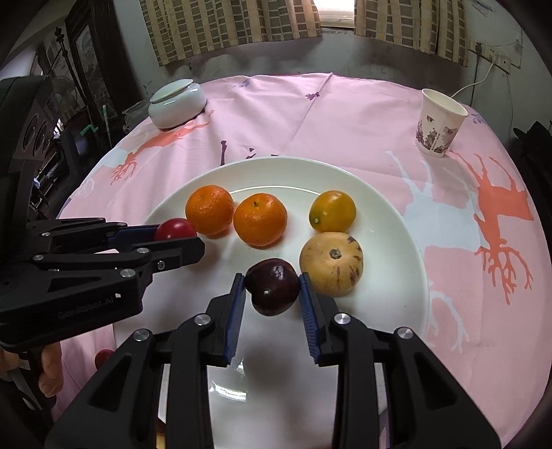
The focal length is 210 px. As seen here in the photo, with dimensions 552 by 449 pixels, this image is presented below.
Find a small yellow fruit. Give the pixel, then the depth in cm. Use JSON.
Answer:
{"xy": [332, 211], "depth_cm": 15.5}

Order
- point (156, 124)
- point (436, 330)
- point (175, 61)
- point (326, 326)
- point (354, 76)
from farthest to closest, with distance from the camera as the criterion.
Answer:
point (175, 61), point (354, 76), point (156, 124), point (436, 330), point (326, 326)

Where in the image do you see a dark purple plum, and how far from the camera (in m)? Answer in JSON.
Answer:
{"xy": [273, 287], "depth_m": 0.105}

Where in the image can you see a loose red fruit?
[102, 357]

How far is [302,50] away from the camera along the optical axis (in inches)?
28.20

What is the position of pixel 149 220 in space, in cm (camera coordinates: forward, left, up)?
(19.1, 12.7, 0.5)

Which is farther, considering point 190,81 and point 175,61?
point 175,61

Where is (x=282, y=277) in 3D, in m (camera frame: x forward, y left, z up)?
(0.109, -0.005, -0.027)

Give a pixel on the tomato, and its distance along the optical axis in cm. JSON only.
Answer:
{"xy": [175, 229], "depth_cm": 13.5}

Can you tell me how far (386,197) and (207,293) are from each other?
0.652ft

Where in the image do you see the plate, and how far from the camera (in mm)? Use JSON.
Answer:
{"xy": [380, 207], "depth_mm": 162}

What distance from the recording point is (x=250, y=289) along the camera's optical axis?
0.112m

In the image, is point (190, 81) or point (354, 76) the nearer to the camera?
point (190, 81)

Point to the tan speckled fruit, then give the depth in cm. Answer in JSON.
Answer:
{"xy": [331, 264], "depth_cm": 13.4}

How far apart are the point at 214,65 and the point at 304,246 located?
120.8 cm

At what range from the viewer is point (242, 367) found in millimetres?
130

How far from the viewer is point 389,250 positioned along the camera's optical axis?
0.149 metres

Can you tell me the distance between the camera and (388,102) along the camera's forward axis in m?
0.318

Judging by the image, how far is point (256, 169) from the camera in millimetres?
214

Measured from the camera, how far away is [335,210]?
0.509 ft

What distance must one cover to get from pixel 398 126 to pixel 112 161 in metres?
0.584

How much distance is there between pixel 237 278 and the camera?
11.2 cm

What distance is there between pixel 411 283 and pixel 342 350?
0.314 feet
